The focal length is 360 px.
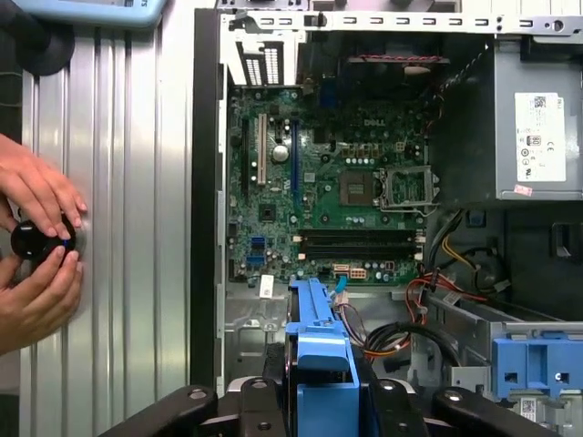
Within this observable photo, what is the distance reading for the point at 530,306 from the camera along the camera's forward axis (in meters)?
0.405

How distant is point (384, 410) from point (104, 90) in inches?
19.82

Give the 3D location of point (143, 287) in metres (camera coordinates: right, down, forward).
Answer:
(-0.190, 0.082, 0.459)

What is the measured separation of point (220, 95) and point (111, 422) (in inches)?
17.00

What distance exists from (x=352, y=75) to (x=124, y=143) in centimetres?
30.0

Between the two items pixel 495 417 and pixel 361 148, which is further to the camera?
pixel 361 148

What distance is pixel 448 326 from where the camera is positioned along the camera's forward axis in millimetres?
382

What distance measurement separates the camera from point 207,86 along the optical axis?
0.958 ft

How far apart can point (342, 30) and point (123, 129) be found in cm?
30.9

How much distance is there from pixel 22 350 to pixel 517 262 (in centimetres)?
62.8

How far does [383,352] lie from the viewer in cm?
39.3

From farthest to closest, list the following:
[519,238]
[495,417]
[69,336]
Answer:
[69,336], [519,238], [495,417]

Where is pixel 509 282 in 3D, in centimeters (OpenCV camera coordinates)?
(27.1, 7.4, 44.4)

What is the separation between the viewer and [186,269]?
0.459 metres

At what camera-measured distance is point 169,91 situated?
0.462 metres

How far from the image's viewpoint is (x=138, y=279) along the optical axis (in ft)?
1.508

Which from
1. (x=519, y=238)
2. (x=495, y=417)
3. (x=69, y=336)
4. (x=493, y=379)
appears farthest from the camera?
(x=69, y=336)

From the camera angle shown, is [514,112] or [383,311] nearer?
[514,112]

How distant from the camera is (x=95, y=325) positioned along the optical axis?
18.11 inches

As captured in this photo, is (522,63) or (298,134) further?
(298,134)

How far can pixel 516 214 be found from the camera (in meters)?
0.433

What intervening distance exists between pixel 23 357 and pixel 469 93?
0.607m

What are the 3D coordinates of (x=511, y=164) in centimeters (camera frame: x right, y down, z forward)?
(19.0, -5.1, 30.9)
